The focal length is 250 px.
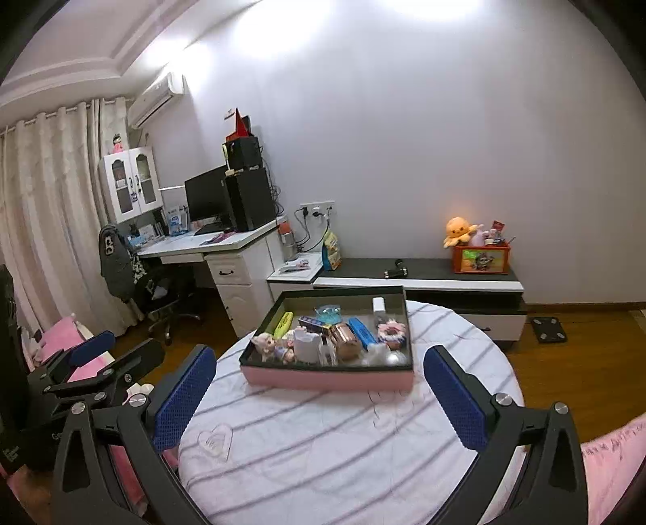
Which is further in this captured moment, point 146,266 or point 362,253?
point 146,266

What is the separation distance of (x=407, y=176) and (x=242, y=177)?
97.8 cm

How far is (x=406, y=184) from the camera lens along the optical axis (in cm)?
133.5

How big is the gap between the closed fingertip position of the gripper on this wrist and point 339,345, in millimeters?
293

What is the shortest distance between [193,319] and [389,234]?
1826 millimetres

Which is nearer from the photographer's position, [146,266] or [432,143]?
[432,143]

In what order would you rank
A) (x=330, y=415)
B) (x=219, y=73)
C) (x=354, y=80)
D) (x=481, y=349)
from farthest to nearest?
(x=219, y=73) > (x=354, y=80) > (x=481, y=349) > (x=330, y=415)

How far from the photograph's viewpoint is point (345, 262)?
1624mm

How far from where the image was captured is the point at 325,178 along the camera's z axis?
150.8 cm

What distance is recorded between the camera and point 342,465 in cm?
24.9

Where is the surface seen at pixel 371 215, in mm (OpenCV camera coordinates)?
(335, -382, 1506)

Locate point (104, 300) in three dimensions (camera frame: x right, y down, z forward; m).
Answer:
(-2.135, 0.232, 1.799)

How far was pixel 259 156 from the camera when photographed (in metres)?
1.475

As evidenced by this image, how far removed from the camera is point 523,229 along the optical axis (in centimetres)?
112.9

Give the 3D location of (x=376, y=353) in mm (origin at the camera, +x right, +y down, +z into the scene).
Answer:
(90, 118, 367)

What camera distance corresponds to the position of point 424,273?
51.06 inches

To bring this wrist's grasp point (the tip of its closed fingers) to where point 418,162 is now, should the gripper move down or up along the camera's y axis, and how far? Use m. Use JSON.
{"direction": "up", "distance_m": 0.696}

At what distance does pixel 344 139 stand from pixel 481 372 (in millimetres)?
1426

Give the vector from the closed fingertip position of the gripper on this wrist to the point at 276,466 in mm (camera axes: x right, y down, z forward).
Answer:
(-56, 214, 127)

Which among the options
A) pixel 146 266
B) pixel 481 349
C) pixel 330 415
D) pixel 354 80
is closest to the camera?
pixel 330 415

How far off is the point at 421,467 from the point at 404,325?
10.66 inches

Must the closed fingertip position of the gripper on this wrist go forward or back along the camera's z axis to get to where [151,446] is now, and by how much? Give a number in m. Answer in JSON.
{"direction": "back", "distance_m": 0.084}

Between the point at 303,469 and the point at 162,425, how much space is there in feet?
0.901

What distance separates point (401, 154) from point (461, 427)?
58.46 inches

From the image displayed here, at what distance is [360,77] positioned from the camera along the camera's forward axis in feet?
3.677

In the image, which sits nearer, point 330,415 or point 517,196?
point 330,415

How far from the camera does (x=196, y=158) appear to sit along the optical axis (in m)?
1.813
